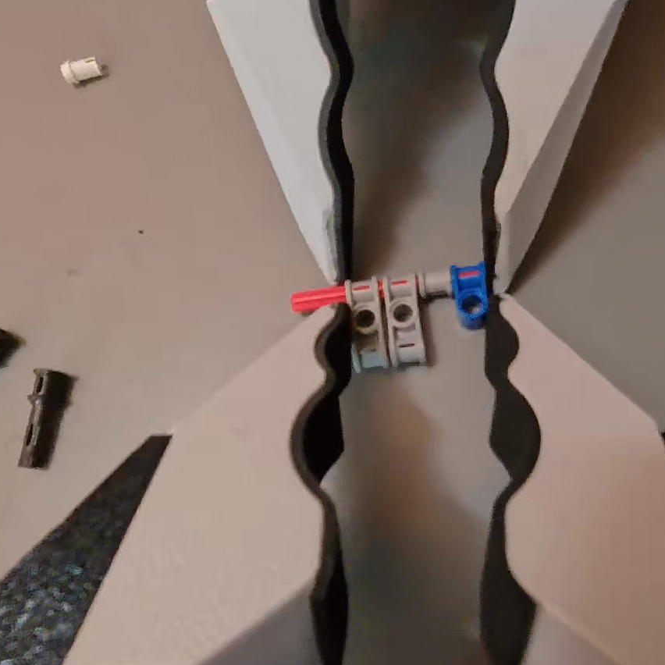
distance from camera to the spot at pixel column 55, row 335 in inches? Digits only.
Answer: 6.8
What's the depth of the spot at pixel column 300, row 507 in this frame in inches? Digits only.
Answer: 3.2
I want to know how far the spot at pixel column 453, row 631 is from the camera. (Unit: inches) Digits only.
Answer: 5.1
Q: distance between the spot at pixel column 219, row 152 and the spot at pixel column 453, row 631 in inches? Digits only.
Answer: 5.4
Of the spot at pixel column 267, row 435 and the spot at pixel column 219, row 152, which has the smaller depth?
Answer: spot at pixel column 267, row 435
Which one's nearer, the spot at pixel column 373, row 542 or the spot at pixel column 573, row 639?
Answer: spot at pixel column 573, row 639
